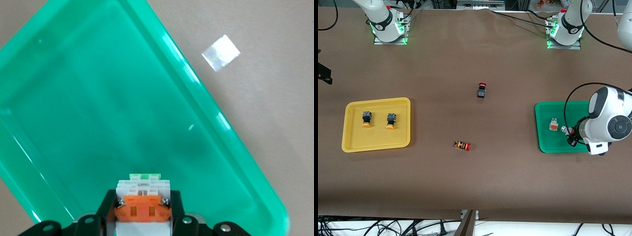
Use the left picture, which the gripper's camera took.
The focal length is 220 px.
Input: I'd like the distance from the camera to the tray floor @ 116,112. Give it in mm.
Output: 251 mm
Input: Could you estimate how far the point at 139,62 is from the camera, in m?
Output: 0.235 m
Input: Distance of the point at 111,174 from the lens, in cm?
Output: 26.8 cm
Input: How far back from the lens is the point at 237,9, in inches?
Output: 8.1 in
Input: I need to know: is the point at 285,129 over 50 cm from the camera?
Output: no
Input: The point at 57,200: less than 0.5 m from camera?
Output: yes
